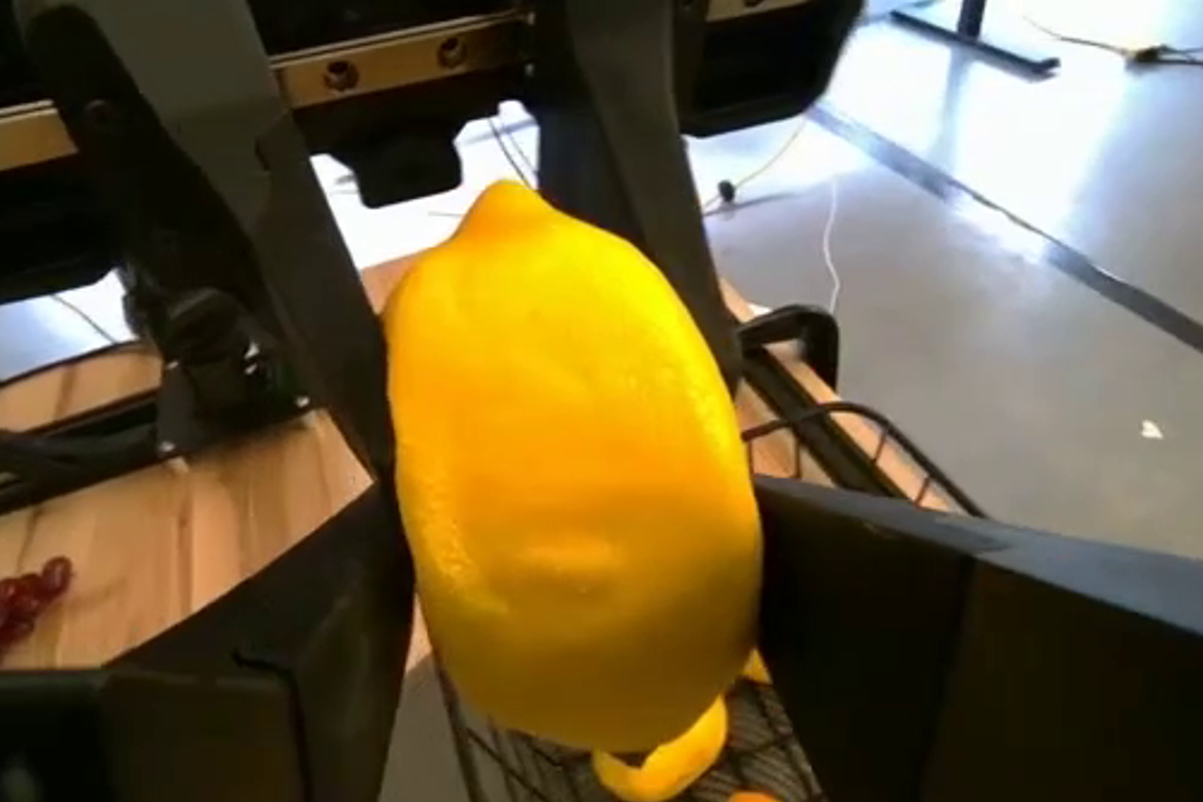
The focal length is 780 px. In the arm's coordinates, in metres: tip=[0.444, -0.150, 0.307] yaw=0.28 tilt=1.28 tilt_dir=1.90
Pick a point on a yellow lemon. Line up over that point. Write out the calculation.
Yellow lemon: pixel (680, 764)
Going straight down, the gripper lands at: (576, 505)
Offset right in the image: about 0.020 m
Offset up in the image: about 0.086 m, after correcting for the viewing angle (in raw pixels, the point is below the landing spot)
Image right, in the arm's axes = (cos(yaw), sin(yaw)) = (cos(0.28), sin(0.28)) = (0.961, 0.276)
Image up, in the arm's axes = (-sin(yaw), cos(yaw)) = (-0.276, 0.961)
Move = offset right * image right + offset up * image up = 0.020 * (0.961, 0.276) + 0.086 * (-0.276, 0.961) = (-0.005, 0.088) m
Goal = tip + move = (0.444, -0.150) + (-0.005, 0.088) = (0.439, -0.062) m
Distance to move = sqrt((-0.005)^2 + 0.088^2) = 0.088 m
Lined up before the move (within 0.02 m)? 0.088 >= 0.02, so no
